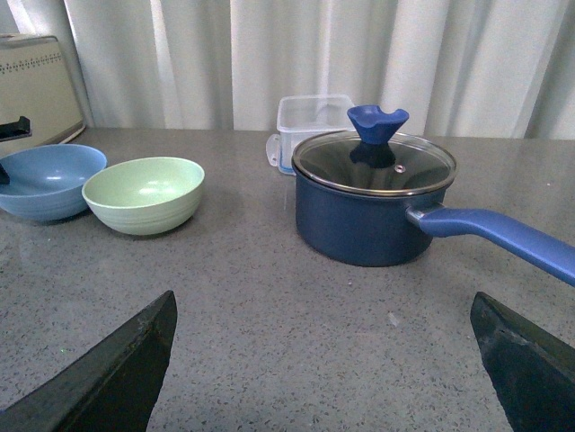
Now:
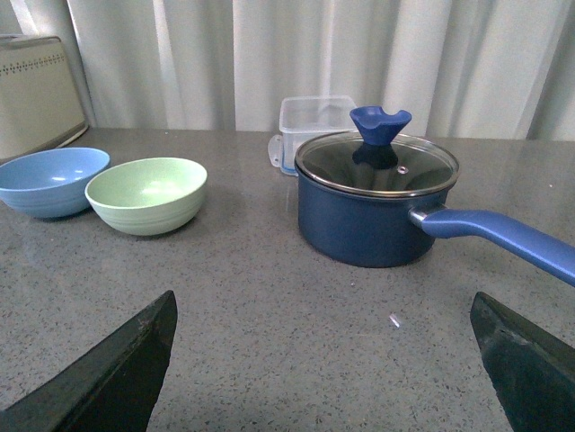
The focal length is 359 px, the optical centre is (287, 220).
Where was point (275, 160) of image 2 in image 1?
[273, 159]
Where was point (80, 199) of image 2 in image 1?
[77, 203]
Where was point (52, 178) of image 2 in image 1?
[48, 178]
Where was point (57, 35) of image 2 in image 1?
[54, 35]
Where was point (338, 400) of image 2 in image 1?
[335, 399]
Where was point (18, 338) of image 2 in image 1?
[14, 339]
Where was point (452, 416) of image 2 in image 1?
[449, 415]
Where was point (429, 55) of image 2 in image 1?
[427, 54]
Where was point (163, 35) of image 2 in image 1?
[160, 34]
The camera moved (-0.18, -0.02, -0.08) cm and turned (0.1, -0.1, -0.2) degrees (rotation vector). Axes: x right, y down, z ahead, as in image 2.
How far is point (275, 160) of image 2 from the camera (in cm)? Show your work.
Same point in image 1: (273, 159)
Lens distortion: small
Without the rotation = (273, 159) rotated by (-0.1, 0.1, 0.2) degrees = (274, 160)
Disparity in x = 274 - 275 = -1 px, too small to triangulate
Estimated depth ≈ 60.4 cm
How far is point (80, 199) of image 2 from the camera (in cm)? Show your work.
Same point in image 1: (77, 203)
Lens distortion: small
Without the rotation = (77, 203) rotated by (-0.1, 0.1, 0.2) degrees = (78, 203)
Disparity in y = 203 - 199 = 4 px, too small to triangulate
Estimated depth ≈ 43.3 cm
